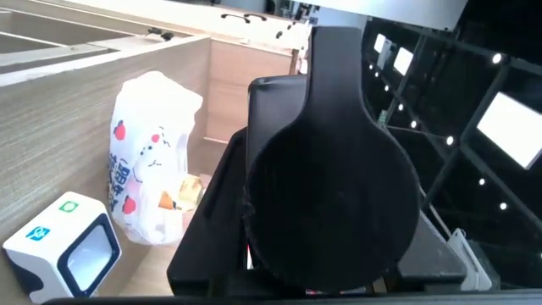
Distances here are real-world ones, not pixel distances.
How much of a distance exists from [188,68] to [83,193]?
1.285 feet

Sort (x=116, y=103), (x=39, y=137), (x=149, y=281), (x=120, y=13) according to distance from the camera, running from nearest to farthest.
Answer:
(x=39, y=137)
(x=116, y=103)
(x=149, y=281)
(x=120, y=13)

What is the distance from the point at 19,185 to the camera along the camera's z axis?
0.299 meters

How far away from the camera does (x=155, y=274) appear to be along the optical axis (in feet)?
2.040

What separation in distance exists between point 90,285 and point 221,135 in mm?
626

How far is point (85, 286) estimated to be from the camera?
34.9cm

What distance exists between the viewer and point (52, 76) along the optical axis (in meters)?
0.307

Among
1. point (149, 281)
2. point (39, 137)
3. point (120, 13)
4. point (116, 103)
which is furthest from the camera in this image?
point (120, 13)

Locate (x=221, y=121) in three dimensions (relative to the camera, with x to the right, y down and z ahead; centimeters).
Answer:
(-16.0, -10.1, 91.1)

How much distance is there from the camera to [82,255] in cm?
33.9

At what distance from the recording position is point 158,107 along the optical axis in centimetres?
41.9

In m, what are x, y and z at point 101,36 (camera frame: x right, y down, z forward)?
(-0.486, -0.335, 0.787)

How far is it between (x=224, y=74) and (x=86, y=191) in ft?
1.770

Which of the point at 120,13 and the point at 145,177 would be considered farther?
the point at 120,13

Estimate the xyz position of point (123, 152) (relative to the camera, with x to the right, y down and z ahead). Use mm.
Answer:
(-222, 0, 416)

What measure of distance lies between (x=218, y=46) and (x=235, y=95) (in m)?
0.151

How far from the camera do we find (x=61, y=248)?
30.5cm

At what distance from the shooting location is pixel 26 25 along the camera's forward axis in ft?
2.604

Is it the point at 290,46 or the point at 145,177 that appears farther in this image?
the point at 290,46

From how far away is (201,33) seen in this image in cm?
80.4

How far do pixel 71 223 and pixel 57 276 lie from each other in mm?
59

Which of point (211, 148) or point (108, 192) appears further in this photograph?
point (211, 148)
